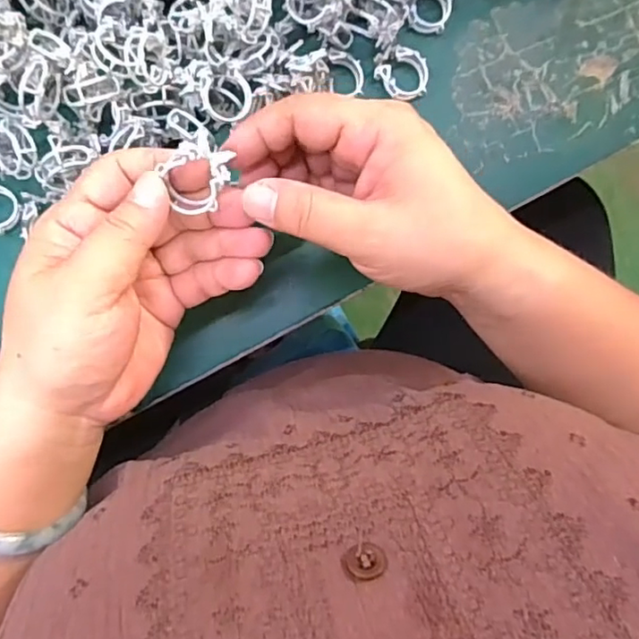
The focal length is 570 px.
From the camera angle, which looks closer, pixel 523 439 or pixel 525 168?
pixel 523 439

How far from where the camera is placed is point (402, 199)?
0.217m

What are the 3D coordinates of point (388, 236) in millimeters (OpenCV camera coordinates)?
(26, -31, 217)

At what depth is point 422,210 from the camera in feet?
0.710

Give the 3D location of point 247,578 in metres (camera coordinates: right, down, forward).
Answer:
(-0.023, 0.084, 0.183)

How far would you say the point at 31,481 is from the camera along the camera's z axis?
227 millimetres

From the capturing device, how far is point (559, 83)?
1.074ft

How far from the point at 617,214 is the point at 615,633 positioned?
1.061 metres

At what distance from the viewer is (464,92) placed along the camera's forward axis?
0.326 metres

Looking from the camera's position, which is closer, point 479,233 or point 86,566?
point 86,566

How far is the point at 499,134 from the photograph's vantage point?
0.327m

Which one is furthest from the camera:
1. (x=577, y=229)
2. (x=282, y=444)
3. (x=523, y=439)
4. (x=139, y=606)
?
(x=577, y=229)

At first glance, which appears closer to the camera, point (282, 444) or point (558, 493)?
point (558, 493)

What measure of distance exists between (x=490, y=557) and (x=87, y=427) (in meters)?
0.165

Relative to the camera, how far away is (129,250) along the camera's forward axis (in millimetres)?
216

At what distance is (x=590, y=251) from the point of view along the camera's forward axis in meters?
0.522

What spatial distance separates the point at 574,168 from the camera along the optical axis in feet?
1.085

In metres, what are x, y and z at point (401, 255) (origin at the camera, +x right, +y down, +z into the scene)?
(0.032, -0.025, 0.220)

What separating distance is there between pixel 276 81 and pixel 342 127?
0.310 feet

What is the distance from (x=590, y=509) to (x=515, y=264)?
95 millimetres

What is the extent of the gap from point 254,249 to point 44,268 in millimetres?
82

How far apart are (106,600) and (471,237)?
0.598ft

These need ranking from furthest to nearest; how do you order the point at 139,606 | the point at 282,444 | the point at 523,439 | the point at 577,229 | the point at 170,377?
1. the point at 577,229
2. the point at 170,377
3. the point at 282,444
4. the point at 523,439
5. the point at 139,606
